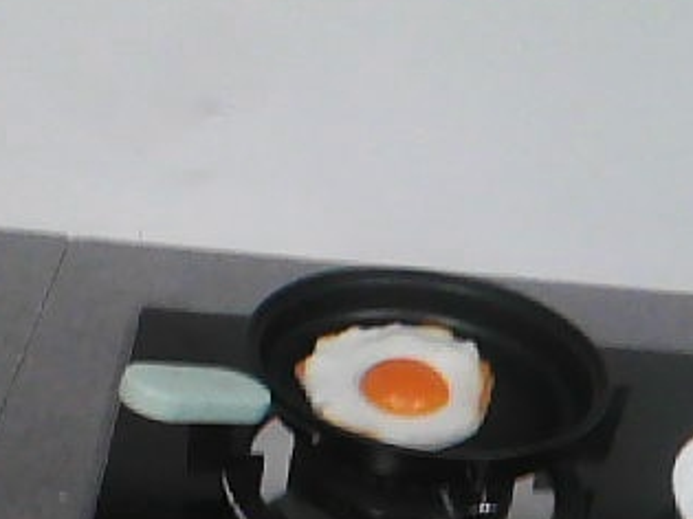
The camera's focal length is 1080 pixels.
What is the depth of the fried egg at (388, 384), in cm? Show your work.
Physical size ~ 8.7 cm
Edges: (299, 378), (490, 392)
Size in the image = sqrt((490 - 299)**2 + (392 - 378)**2) = 192 px
Distance from the camera = focal length * physical size / size in the image = 1080 * 8.7 / 192 = 48.9 cm
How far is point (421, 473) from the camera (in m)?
0.433
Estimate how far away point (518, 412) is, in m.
0.495
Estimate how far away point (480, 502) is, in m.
0.444
